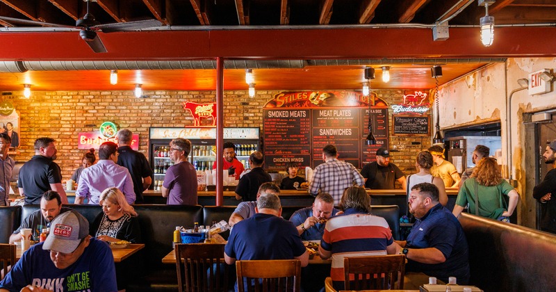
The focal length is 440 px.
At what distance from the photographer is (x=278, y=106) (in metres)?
9.66

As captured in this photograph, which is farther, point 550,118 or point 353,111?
point 353,111

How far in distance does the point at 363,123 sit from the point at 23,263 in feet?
26.4

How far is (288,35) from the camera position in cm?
552

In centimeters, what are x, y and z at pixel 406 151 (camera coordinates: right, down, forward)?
(284, 11, 974)

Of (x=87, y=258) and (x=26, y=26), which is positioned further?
(x=26, y=26)

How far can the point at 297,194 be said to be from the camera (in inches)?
268

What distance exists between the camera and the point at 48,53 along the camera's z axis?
18.3 ft

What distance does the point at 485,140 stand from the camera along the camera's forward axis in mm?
8133

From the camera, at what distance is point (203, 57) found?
18.2 feet

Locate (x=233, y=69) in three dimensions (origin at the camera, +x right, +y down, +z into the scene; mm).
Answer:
(-709, -1215, 6992)

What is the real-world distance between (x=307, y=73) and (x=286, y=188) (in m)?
2.08

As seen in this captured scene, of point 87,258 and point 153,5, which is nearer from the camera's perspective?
point 87,258

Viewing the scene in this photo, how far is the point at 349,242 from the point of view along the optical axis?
3070 mm

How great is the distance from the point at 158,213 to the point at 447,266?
2.94 metres

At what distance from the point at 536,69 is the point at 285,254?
5044 millimetres

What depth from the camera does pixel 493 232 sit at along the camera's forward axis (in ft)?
12.2

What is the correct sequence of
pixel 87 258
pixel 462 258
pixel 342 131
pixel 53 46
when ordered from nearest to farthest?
pixel 87 258 → pixel 462 258 → pixel 53 46 → pixel 342 131

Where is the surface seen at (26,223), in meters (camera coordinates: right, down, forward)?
(-2.39, 0.74, 4.21)

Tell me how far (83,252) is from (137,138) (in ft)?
25.0

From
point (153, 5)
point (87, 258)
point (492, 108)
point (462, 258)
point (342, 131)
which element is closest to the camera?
point (87, 258)

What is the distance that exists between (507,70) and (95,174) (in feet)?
19.8

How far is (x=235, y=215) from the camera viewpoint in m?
4.18
